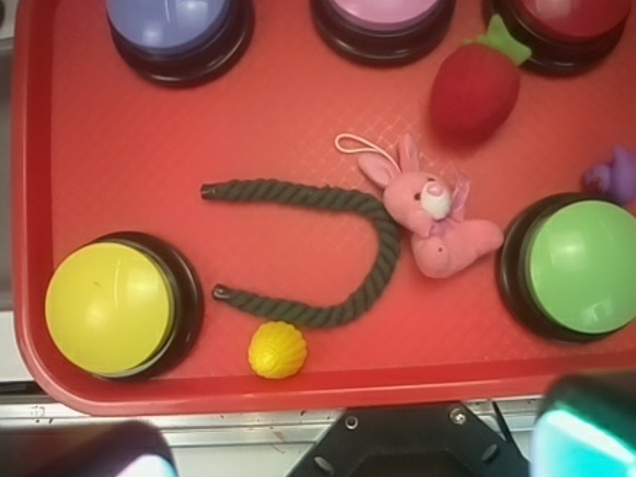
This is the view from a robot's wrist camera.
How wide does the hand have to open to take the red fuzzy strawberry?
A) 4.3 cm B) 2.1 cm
A) 4.3 cm
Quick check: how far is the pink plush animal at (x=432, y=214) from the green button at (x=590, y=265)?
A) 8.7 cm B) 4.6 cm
A) 8.7 cm
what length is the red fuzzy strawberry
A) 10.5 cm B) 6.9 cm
B) 6.9 cm
